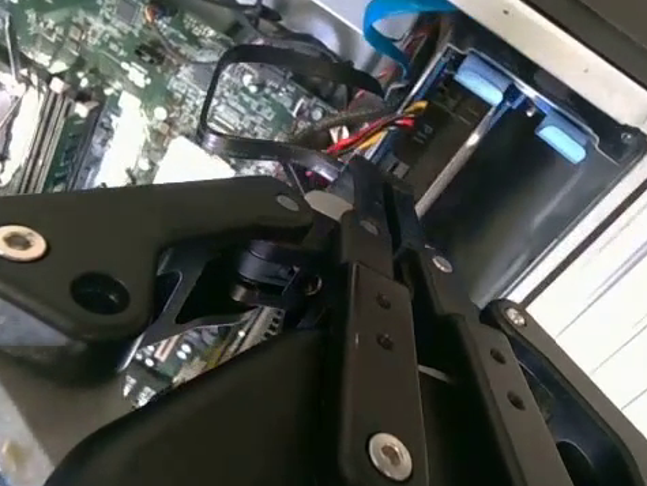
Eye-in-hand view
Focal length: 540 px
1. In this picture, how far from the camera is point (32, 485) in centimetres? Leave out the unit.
7
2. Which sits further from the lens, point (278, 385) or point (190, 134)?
point (190, 134)
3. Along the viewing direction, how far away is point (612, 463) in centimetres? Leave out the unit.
9
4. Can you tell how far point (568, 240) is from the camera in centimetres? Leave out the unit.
17
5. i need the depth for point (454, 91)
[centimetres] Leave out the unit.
17
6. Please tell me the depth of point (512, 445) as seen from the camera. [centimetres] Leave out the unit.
7
